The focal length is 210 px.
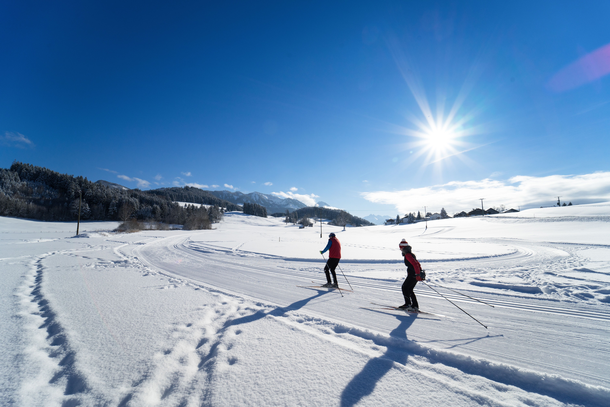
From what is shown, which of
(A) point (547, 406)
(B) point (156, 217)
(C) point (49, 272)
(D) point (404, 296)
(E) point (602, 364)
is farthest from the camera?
(B) point (156, 217)

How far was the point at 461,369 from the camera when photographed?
9.95ft

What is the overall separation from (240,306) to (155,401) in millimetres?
2848

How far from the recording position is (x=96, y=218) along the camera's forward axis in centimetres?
6362

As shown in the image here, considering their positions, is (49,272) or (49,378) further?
(49,272)

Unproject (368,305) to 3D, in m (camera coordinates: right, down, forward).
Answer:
(1.65, 2.64, 5.52)

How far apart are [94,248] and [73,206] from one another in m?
66.1

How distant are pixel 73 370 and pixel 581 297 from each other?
1088cm

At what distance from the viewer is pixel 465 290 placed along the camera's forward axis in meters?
6.65

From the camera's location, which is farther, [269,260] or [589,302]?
[269,260]

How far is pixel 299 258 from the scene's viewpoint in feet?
40.5

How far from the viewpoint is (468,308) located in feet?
17.3

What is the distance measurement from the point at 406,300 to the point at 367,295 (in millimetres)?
1257

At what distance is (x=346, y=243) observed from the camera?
22.3 m

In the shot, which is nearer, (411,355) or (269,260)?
(411,355)

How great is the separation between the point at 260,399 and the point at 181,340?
1.98 m

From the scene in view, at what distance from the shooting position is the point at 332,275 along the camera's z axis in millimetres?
7070

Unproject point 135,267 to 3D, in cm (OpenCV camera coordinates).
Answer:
(-756, 286, 948)

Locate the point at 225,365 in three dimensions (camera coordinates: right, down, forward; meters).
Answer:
(-1.14, 2.32, 3.05)

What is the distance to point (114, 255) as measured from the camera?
485 inches

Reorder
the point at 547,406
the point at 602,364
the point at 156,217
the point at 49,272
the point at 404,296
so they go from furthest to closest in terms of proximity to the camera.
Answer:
the point at 156,217, the point at 49,272, the point at 404,296, the point at 602,364, the point at 547,406

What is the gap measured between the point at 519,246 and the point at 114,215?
302 feet

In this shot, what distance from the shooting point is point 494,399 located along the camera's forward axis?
8.31 feet
